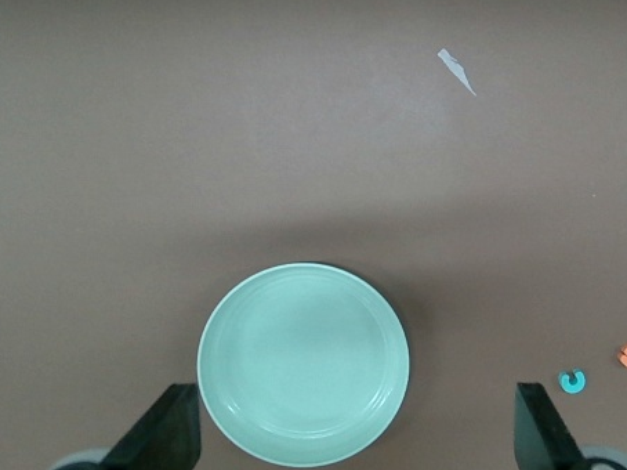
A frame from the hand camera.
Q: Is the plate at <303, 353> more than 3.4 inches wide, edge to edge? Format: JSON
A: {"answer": true}
